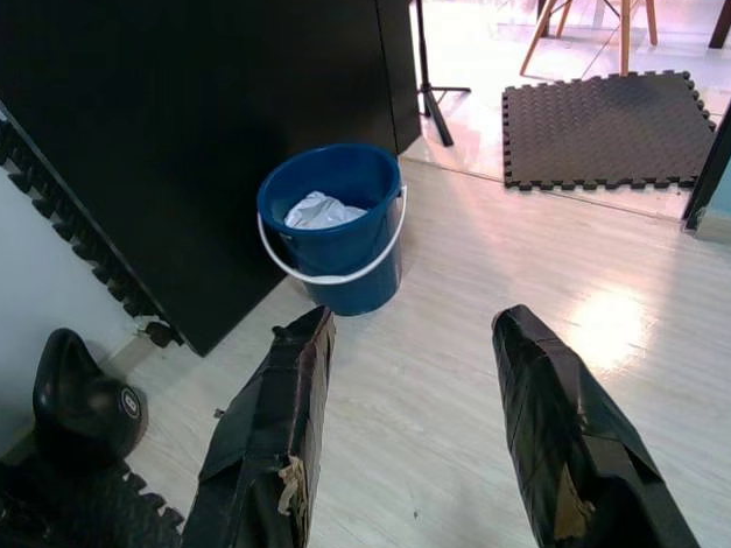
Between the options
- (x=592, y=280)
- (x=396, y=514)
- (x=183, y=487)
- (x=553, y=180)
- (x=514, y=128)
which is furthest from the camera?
(x=514, y=128)

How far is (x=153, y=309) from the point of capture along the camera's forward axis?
0.947m

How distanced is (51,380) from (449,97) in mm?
1291

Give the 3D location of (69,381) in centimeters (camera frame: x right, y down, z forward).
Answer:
(-49.6, 18.0, 79.9)

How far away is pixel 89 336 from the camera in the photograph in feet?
2.994

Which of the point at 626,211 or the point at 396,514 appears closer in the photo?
the point at 396,514

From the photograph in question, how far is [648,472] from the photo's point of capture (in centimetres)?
7.1

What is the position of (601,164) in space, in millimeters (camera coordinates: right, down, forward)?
(563, -261, 1132)

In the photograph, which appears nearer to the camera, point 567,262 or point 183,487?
point 183,487

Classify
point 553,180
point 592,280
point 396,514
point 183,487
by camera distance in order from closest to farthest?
point 396,514 < point 183,487 < point 592,280 < point 553,180

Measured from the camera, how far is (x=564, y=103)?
1.331 metres

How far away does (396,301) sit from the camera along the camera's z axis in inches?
38.94

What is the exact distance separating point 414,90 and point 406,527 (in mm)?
1031

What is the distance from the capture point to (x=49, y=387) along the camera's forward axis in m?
0.750

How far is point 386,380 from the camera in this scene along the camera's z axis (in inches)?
34.35

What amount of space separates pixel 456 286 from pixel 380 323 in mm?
176

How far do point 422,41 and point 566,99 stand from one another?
44.1 cm

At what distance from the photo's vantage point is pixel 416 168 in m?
1.277

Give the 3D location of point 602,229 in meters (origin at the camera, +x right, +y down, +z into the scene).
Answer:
(0.504, -0.096, 1.010)

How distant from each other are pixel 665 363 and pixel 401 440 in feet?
1.498

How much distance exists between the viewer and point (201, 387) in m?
0.937

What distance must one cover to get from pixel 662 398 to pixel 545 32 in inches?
55.56

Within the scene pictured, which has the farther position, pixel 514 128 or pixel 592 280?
pixel 514 128
